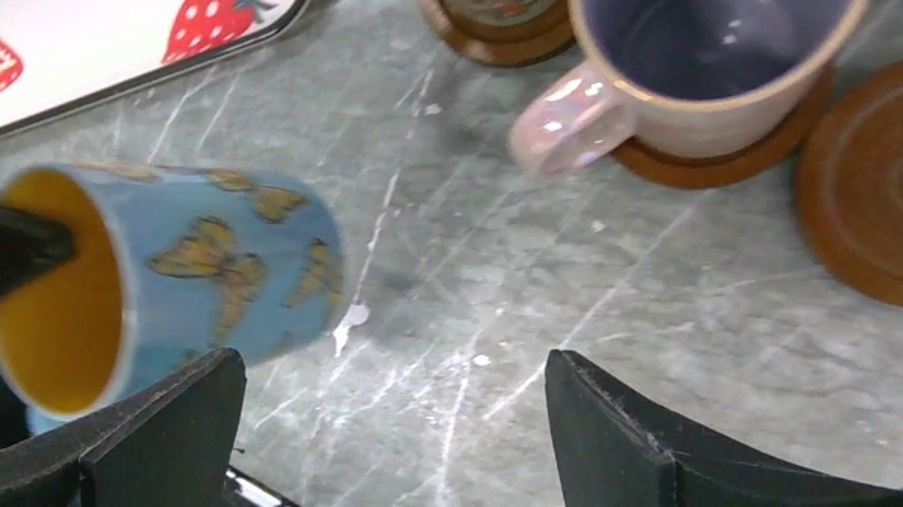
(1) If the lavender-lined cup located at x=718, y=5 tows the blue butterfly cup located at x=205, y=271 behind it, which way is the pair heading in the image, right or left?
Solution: Right
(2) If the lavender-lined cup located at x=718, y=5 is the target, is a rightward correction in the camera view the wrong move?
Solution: No
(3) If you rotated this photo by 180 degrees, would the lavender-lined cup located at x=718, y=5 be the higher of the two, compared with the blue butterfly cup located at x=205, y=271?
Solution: No
